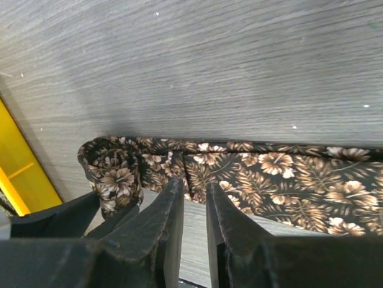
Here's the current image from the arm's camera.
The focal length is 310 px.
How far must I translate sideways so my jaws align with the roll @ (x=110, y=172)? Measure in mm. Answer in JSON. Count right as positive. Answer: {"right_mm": -78}
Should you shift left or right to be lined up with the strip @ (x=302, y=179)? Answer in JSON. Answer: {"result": "right"}
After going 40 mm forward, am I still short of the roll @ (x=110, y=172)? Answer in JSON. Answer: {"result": true}
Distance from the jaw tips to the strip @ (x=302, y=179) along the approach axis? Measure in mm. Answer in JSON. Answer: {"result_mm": 37}
